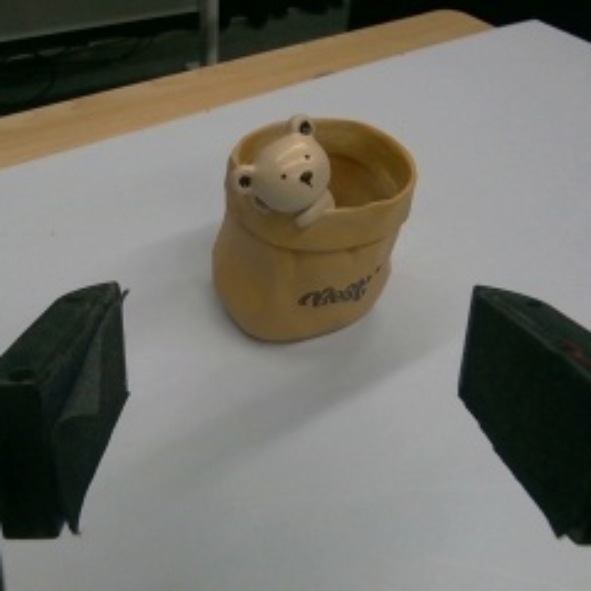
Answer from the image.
Operator: How long is the tan ceramic bear cup in actual size (cm)? Round it. Digits only.
Robot: 10
Operator: For a two-finger grasp, how wide is the tan ceramic bear cup (cm)? Round it. Digits only.
Robot: 7
